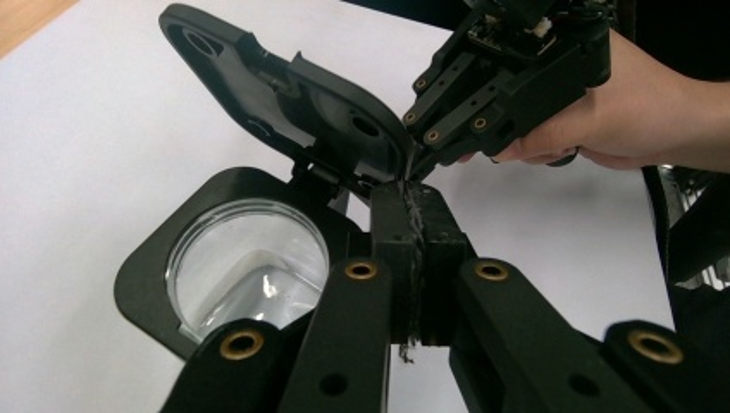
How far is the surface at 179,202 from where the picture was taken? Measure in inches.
9.3 inches
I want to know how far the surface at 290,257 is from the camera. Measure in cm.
14.0 centimeters
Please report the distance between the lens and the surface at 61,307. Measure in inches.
7.6 inches
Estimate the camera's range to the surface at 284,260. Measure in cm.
13.9 centimeters
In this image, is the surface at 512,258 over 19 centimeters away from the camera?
yes
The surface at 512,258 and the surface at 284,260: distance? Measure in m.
0.169 meters
